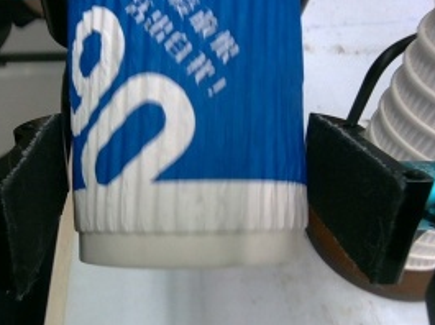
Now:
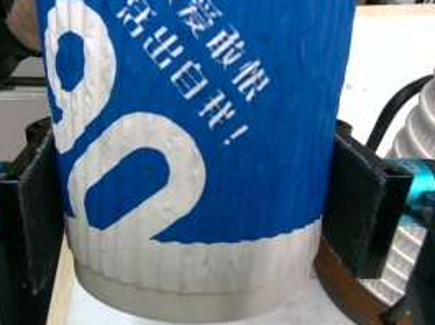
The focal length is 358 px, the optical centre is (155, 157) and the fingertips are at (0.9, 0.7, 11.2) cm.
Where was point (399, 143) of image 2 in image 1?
[384, 103]
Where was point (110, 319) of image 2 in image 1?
[112, 283]
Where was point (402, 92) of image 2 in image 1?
[387, 52]
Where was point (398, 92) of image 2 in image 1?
[382, 53]
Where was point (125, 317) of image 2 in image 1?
[128, 274]
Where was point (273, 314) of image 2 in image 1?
[265, 272]
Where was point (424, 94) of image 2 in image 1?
[408, 53]
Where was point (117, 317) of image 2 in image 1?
[120, 277]
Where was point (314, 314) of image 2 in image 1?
[304, 270]
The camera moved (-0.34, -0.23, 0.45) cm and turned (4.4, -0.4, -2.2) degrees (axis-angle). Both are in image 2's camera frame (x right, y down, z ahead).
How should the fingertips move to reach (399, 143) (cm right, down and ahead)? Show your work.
In image 1: (384, 103)
Lens distortion: small
With the camera's turn undone = (384, 103) rotated by (-4.4, 0.4, 2.2) degrees = (387, 139)
Disparity in x = 387 − 399 = -12 px
Pixels from centre = 387 − 155 = 232 px
Depth = (focal length × move right − pixels from centre × move ahead) / disparity = (358 × (-0.34) − 232 × 0.45) / (-12) = (-121.72 − 104.4) / (-12) = -226.12 / (-12) = 18.8 cm
Right of the camera = (x − centre x) × depth / focal length = (399 − 155) × 18.8 / 358 = 12.8 cm
Down from the camera = (y − centre y) × depth / focal length = (143 − 157) × 18.8 / 358 = -0.7 cm
Offset = (right, down, depth) − fingertips = (12.8, -0.7, 18.8) − (0.9, 0.7, 11.2) = (11.9, -1.4, 7.6) cm
Between the fingers? no
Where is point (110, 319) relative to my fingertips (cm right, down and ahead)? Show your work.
In image 1: (112, 283)
Lens distortion: small
With the camera's turn undone = (112, 283) rotated by (-4.4, 0.4, 2.2) degrees = (108, 313)
Disparity in y = 313 − 319 = -6 px, too small to triangulate
Depth ≈ 22.5 cm
Right of the camera = (x − centre x) × depth / focal length = (110 − 155) × 22.5 / 358 = -2.8 cm
Down from the camera = (y − centre y) × depth / focal length = (319 − 157) × 22.5 / 358 = 10.2 cm
Offset = (right, down, depth) − fingertips = (-2.8, 10.2, 22.5) − (0.9, 0.7, 11.2) = (-3.7, 9.5, 11.3) cm
Between the fingers? no
